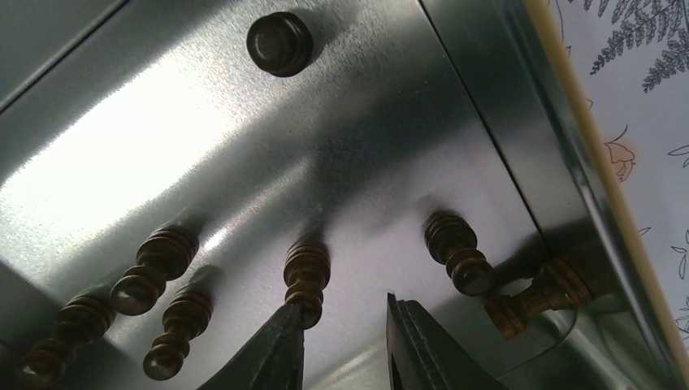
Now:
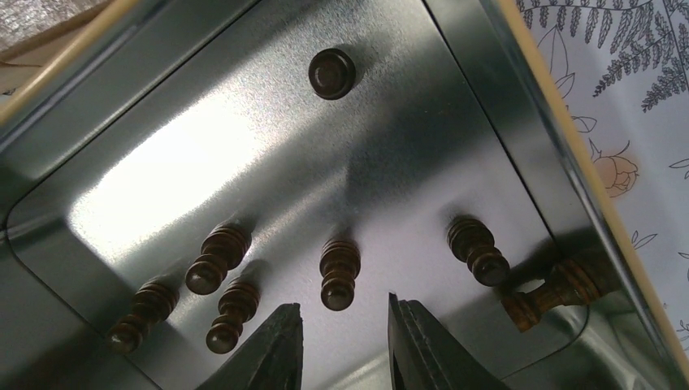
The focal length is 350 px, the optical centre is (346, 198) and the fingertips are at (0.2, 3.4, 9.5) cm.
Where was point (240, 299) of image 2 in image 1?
[187, 312]
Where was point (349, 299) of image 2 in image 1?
[316, 317]
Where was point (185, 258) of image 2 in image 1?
[122, 266]
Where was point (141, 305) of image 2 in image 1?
[67, 324]
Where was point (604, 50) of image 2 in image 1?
[604, 19]
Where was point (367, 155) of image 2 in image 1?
[331, 143]
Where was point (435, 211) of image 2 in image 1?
[410, 206]
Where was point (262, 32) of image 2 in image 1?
out of view
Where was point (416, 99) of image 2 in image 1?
[387, 76]
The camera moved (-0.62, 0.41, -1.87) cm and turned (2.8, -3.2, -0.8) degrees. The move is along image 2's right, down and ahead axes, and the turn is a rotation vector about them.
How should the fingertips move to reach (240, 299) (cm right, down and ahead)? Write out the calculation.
Match in image 1: (187, 312)
Lens distortion: small
Corrected for the turn = (187, 312) rotated by (-2.8, 3.2, 0.8) degrees = (206, 326)
Parallax in x = 206 - 240 = -34 px
Pixels from centre = 206 - 346 = -140 px
Depth = (focal length * move right - pixels from centre * move ahead) / parallax = (350 * (-0.62) - (-140) * (-1.87)) / (-34) = (-217 - 261.8) / (-34) = -478.8 / (-34) = 14.1 cm
Right of the camera = (x - centre x) * depth / focal length = (240 - 346) * 14.1 / 350 = -4.3 cm
Down from the camera = (y - centre y) * depth / focal length = (299 - 198) * 14.1 / 350 = 4.1 cm
Offset = (right, down, depth) - fingertips = (-4.3, 4.1, 14.1) - (0.2, 3.4, 9.5) = (-4.5, 0.7, 4.6) cm
Is that point where the fingertips would close? no
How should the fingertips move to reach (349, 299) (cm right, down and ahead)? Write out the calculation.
Match in image 1: (316, 317)
Lens distortion: small
Corrected for the turn = (316, 317) rotated by (-2.8, 3.2, 0.8) degrees = (333, 336)
Parallax in y = 336 - 299 = 37 px
Pixels from centre = 336 - 198 = 138 px
Depth = (focal length * move down - pixels from centre * move ahead) / parallax = (350 * 0.41 - 138 * (-1.87)) / 37 = (143.5 - (-258.06)) / 37 = 401.56 / 37 = 10.9 cm
Right of the camera = (x - centre x) * depth / focal length = (349 - 346) * 10.9 / 350 = 0.1 cm
Down from the camera = (y - centre y) * depth / focal length = (299 - 198) * 10.9 / 350 = 3.1 cm
Offset = (right, down, depth) - fingertips = (0.1, 3.1, 10.9) - (0.2, 3.4, 9.5) = (-0.1, -0.3, 1.4) cm
Is that point where the fingertips would close? maybe
